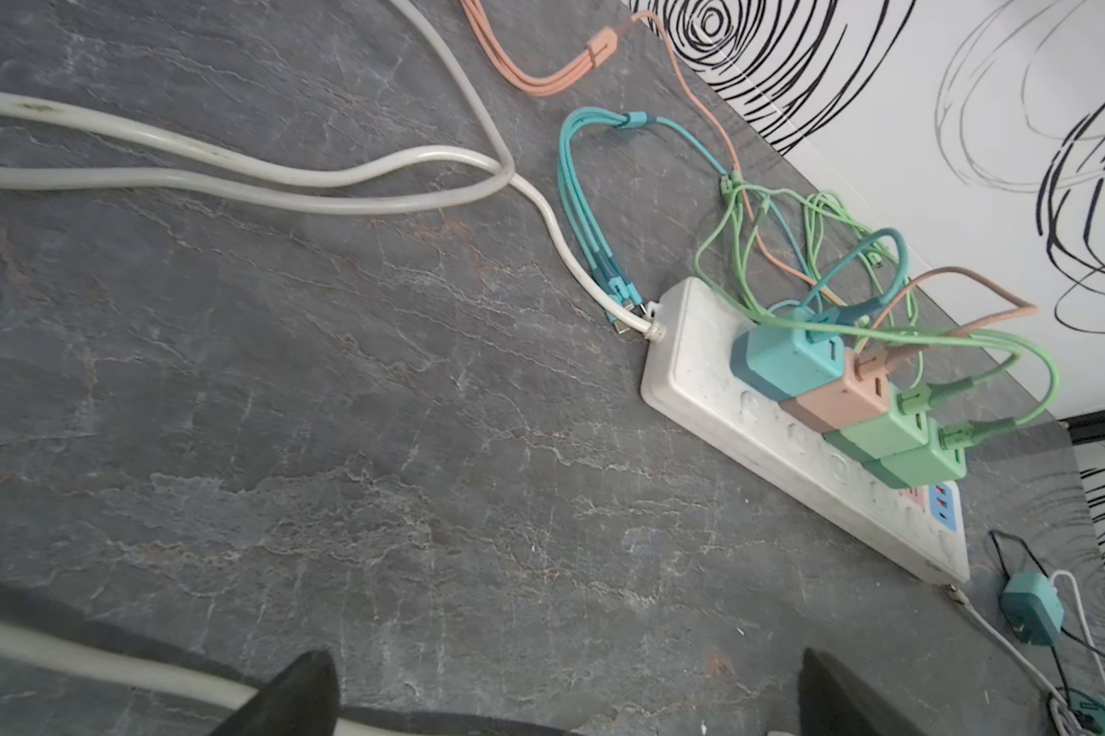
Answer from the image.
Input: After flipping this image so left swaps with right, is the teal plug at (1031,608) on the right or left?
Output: Left
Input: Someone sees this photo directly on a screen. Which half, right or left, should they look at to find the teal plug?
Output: Right
